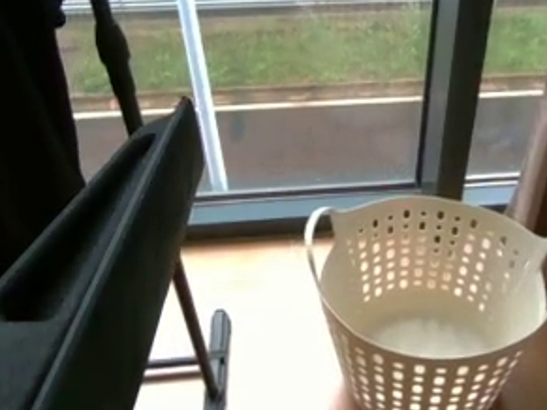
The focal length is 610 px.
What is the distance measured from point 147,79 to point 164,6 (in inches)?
7.91

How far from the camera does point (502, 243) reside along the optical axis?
3.959 ft

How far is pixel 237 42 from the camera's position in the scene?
1.34 meters

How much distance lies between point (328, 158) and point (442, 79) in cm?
42.6

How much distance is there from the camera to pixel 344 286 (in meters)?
1.27

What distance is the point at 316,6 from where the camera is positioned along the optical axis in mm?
1268

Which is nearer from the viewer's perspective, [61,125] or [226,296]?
[61,125]

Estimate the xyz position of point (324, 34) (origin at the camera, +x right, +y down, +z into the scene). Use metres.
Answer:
(0.113, -0.375, 1.319)

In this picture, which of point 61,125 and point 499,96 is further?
point 499,96

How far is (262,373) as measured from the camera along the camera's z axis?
1283 mm

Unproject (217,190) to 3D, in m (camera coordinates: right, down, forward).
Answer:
(-0.140, -0.040, 1.657)

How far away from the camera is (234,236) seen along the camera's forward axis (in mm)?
1585

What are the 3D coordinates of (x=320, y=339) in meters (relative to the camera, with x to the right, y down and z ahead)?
(0.107, 0.288, 1.339)

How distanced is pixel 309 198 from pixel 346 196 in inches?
3.91

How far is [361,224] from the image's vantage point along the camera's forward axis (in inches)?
50.26

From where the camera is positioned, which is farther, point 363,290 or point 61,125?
point 363,290

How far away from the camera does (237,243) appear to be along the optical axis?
1.54 m

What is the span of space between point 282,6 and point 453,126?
1.459ft

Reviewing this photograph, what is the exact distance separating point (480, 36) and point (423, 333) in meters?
0.64

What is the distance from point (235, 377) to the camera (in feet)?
4.22

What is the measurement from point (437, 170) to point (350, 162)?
289 millimetres
